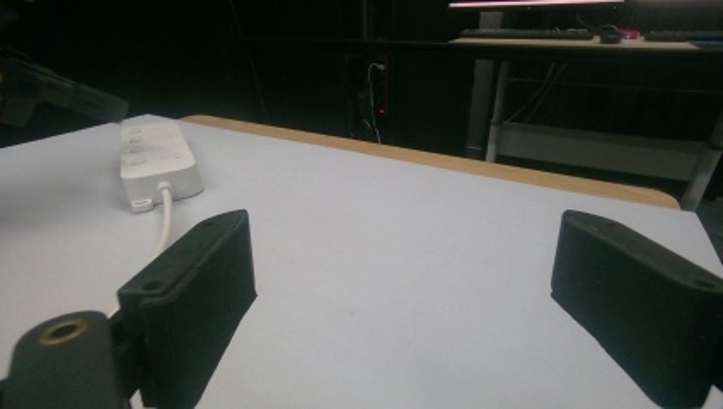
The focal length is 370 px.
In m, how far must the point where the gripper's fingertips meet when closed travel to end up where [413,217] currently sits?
0.222

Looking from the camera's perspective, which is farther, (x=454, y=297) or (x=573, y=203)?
(x=573, y=203)

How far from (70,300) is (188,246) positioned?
0.749 feet

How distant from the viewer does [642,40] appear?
1.187 metres

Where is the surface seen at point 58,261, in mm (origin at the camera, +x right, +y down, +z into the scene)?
(-226, 43, 275)

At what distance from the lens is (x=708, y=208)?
68.42 inches

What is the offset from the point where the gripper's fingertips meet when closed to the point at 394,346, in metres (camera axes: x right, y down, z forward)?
(0.010, 0.071, 0.090)

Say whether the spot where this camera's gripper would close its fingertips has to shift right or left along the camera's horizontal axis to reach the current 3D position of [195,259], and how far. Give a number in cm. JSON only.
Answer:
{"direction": "left", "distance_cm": 4.0}

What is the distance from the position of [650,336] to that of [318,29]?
1.750 meters

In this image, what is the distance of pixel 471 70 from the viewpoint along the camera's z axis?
189.0 centimetres

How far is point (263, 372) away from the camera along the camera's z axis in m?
0.188

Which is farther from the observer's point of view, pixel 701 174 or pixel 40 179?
pixel 701 174

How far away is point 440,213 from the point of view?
0.337 meters

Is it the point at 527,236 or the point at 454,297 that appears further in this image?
the point at 527,236

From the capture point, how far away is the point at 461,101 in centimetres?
197.8

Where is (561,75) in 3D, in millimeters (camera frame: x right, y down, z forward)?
(1026, -656, 1881)

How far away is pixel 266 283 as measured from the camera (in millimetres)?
251

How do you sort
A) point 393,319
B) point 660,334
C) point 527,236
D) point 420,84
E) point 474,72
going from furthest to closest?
point 420,84, point 474,72, point 527,236, point 393,319, point 660,334

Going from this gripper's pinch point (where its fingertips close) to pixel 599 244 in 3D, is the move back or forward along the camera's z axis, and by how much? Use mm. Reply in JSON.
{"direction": "back", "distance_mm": 30}

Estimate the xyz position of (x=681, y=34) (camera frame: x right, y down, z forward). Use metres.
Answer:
(0.991, -0.524, 1.140)

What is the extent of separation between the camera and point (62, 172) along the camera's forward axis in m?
0.433

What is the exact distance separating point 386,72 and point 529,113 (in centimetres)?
83.1

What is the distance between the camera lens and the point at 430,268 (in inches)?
10.42

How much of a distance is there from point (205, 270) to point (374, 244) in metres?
0.227

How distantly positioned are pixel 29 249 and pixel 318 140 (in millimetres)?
387

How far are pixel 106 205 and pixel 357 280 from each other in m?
0.272

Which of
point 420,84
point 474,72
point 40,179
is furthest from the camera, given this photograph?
point 420,84
